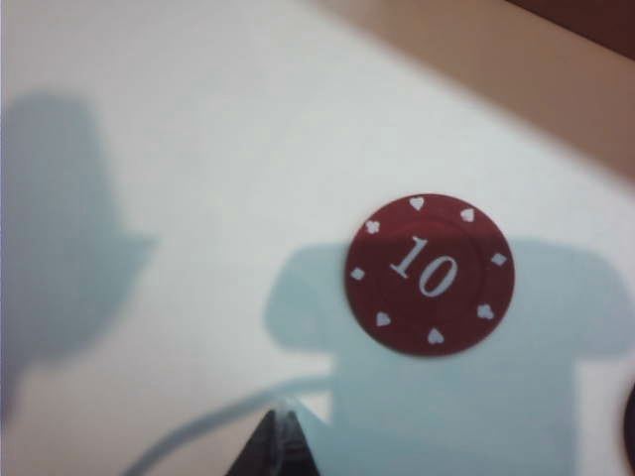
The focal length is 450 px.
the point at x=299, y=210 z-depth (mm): 120
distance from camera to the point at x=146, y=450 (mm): 113
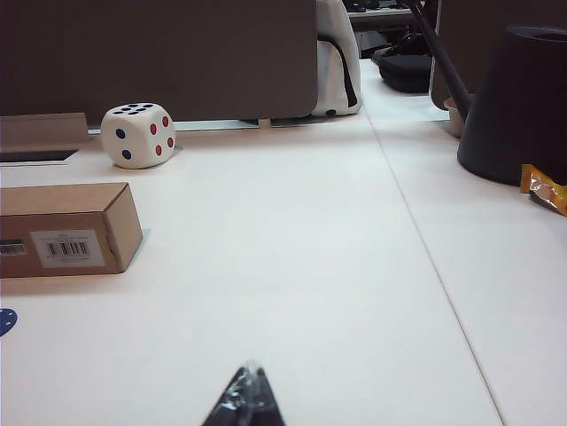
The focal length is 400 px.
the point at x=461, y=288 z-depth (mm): 342
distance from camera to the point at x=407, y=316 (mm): 317
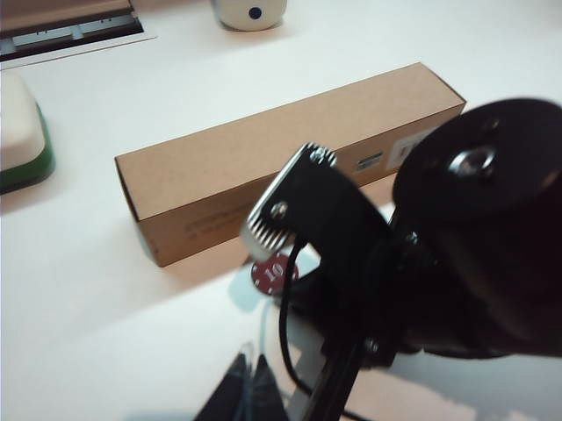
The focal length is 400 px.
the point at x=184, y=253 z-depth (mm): 320
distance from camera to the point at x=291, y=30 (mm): 508
